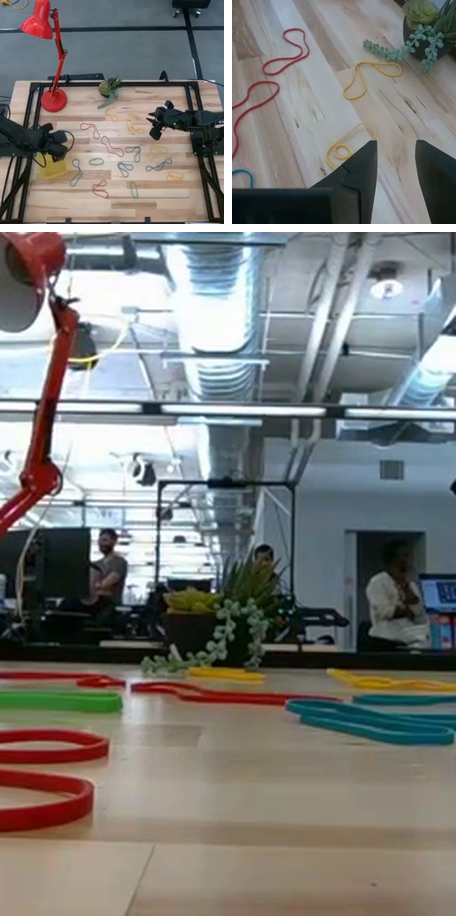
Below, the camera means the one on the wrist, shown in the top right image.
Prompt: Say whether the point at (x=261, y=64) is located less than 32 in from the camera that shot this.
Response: yes

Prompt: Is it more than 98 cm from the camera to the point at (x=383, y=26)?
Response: no

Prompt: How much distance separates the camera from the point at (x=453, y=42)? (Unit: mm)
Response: approx. 291 mm

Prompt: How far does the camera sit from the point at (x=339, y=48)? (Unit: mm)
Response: approx. 381 mm

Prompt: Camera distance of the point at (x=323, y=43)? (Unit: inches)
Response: approx. 15 in

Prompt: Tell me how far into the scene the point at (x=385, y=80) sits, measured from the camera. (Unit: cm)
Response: approx. 33 cm

